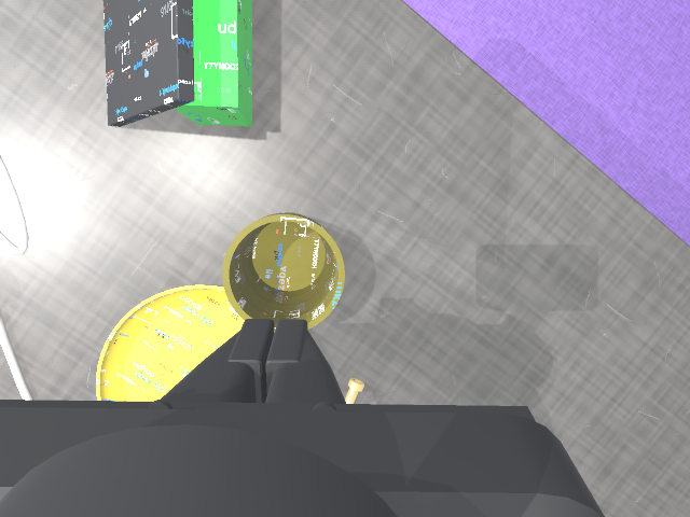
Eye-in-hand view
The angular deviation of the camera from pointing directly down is 9°.
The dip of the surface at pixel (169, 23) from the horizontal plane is 56°.
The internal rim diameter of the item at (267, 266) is 6 centimetres.
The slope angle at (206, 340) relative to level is 0°.
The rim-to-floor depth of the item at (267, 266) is 9 centimetres.
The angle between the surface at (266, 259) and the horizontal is 0°.
